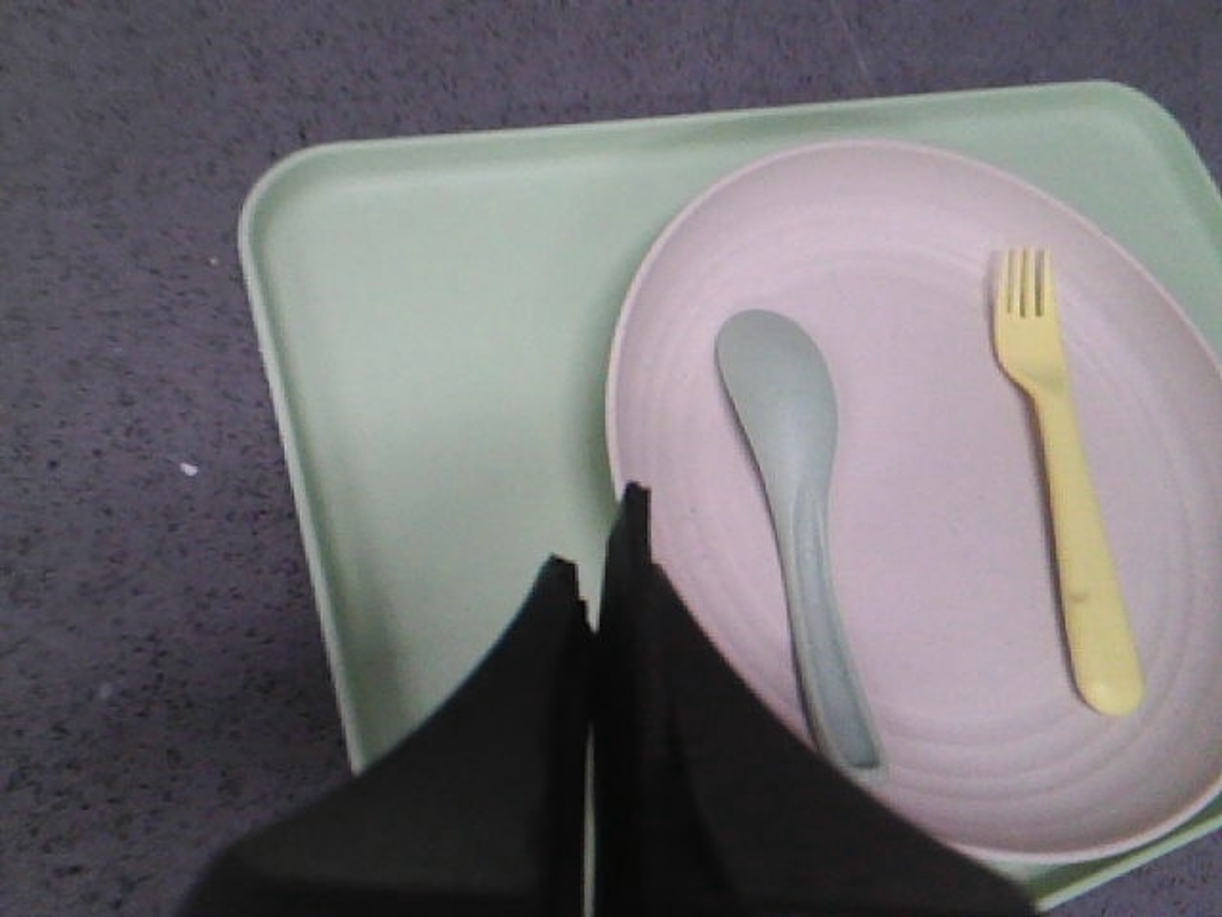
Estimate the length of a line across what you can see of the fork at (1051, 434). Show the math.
Actual size: about 15.9 cm
Opposite edges: (1011, 251), (1113, 714)
Apparent size = sqrt((1113 - 1011)^2 + (714 - 251)^2) = 474 px
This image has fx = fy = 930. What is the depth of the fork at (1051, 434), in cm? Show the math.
Distance = focal length * actual size / apparent size = 930 * 15.9 / 474 = 31.2 cm
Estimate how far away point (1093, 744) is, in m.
0.280
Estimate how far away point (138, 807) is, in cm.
22.0
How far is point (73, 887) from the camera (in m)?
0.211
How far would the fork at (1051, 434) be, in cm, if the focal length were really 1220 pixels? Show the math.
Distance = focal length * actual size / apparent size = 1220 * 15.9 / 474 = 40.9 cm
